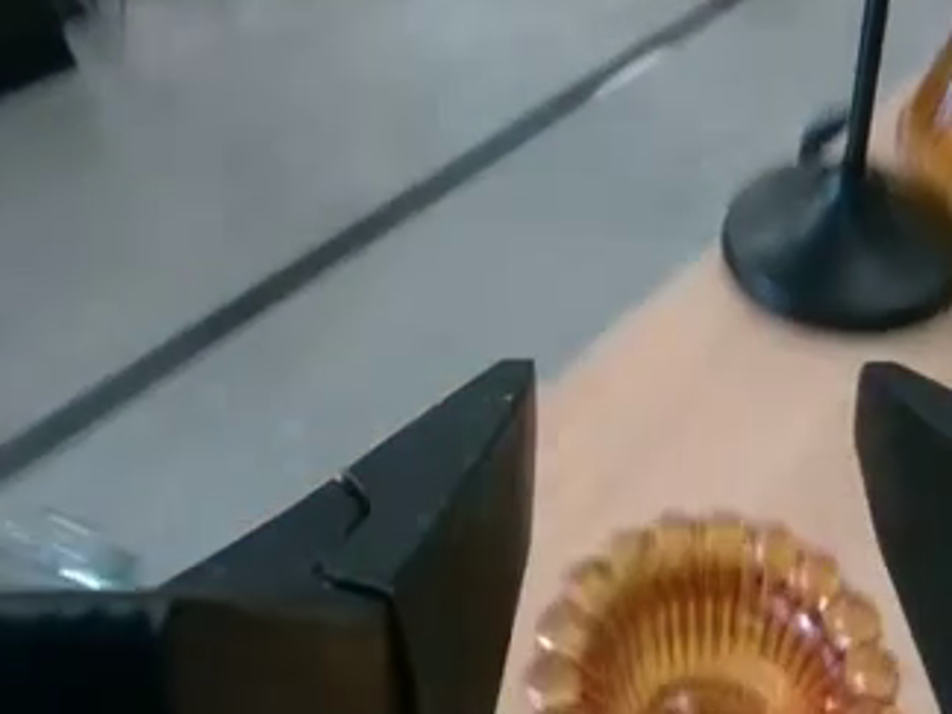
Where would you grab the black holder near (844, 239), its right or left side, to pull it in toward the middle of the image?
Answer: Left
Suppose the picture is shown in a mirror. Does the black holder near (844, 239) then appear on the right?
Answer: No
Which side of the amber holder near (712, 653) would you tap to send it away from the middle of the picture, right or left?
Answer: Left
